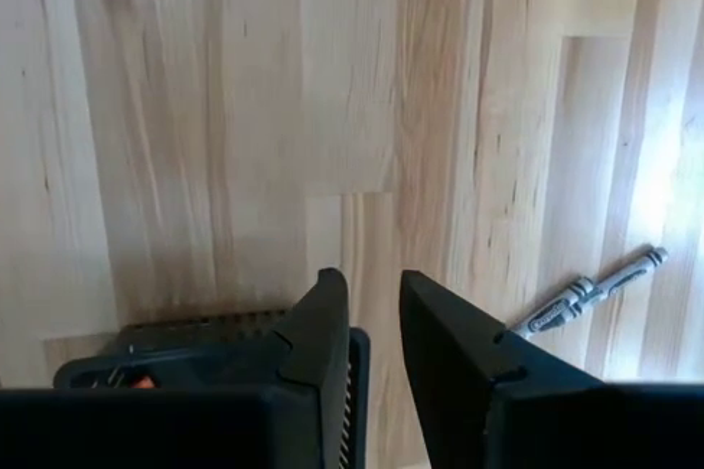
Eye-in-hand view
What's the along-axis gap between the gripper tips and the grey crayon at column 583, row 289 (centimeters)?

14 cm along the approach axis.

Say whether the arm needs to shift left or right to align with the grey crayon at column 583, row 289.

Right, no doubt.

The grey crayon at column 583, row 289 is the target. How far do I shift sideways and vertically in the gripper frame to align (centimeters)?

The gripper should go 13 cm to the right and 8 cm down.

